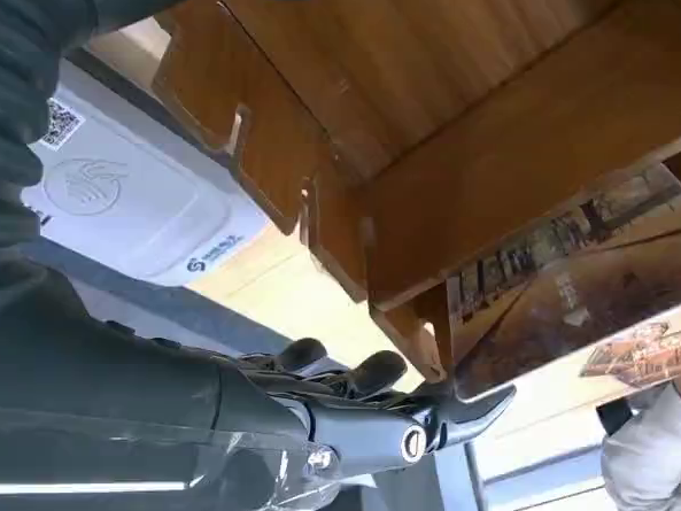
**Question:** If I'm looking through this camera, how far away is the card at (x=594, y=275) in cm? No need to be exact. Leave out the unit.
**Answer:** 9

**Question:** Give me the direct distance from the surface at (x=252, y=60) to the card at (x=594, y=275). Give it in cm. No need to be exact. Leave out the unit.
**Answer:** 11

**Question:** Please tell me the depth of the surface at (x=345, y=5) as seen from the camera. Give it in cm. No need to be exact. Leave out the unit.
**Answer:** 13

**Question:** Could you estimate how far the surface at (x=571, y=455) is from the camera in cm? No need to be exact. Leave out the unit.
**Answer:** 314

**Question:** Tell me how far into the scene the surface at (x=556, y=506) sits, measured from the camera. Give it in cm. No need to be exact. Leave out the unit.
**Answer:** 339

